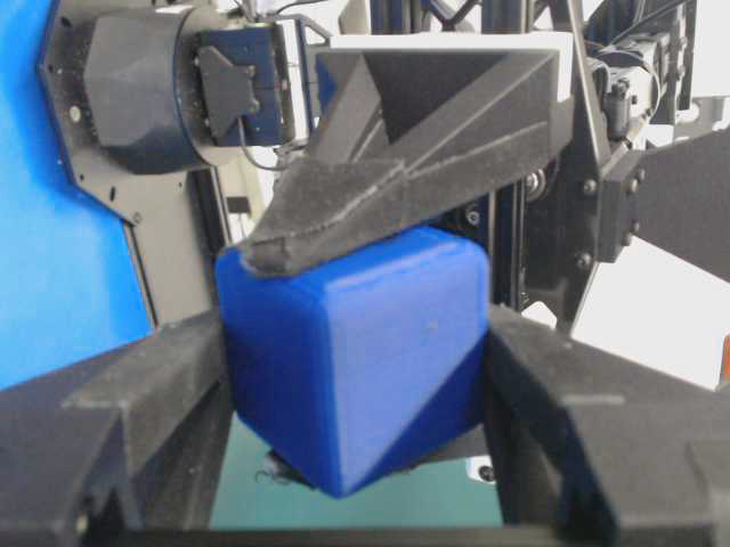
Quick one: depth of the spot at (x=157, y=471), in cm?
12.1 centimetres
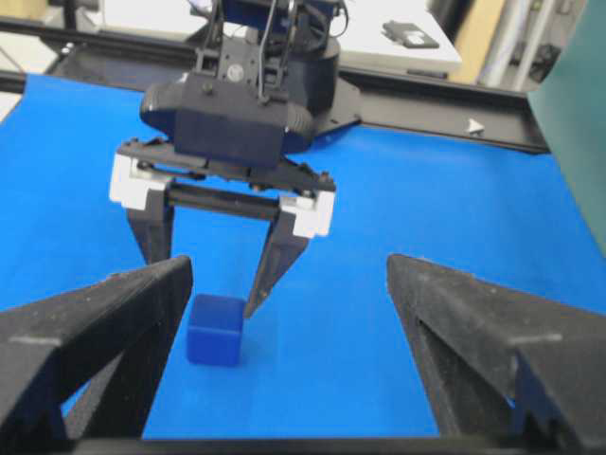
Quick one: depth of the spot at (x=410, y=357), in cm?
51.3 centimetres
